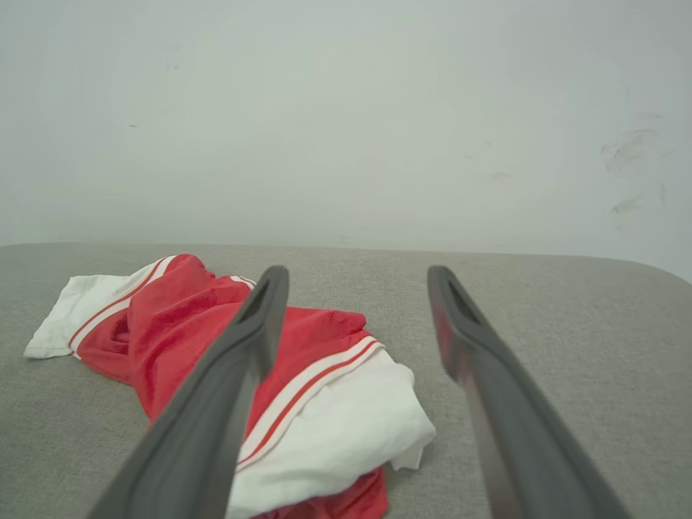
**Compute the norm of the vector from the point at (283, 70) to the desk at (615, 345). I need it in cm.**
Somewhere around 57.1 cm.

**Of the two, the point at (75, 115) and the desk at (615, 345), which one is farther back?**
That's the point at (75, 115).

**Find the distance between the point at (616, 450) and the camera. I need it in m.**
Roughly 0.214 m.

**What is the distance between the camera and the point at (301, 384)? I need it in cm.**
I'd say 21.3 cm.

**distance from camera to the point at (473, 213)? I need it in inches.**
About 24.0 in from the camera.

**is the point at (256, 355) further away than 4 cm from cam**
yes

